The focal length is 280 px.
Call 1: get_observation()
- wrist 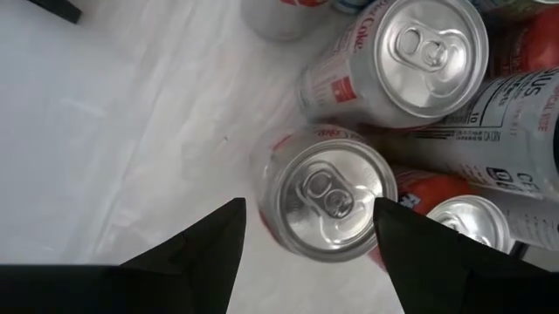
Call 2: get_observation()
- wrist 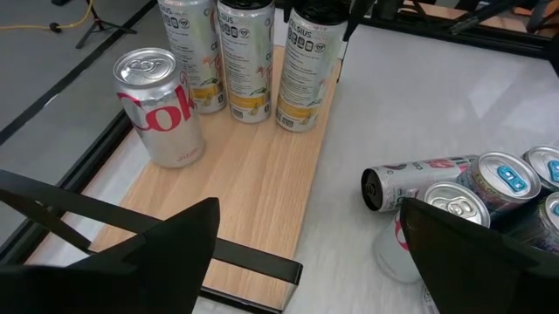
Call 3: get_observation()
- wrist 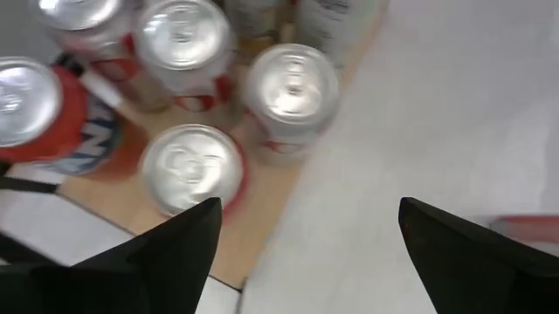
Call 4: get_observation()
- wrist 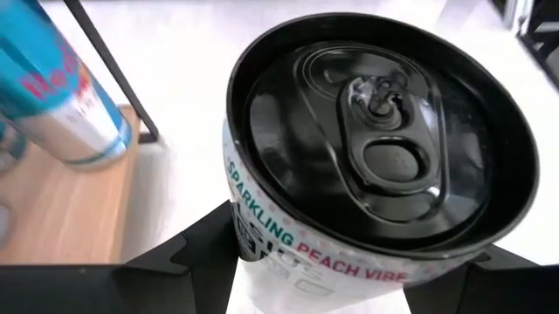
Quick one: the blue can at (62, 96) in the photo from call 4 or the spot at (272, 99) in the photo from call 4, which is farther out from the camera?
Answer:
blue can at (62, 96) in the photo from call 4
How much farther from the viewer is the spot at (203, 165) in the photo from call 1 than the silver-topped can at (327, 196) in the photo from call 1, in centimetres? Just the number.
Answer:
10.4
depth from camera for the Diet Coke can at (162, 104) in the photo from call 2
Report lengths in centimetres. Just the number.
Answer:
25.6
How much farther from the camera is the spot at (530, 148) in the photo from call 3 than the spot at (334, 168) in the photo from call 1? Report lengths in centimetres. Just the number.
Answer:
25.9
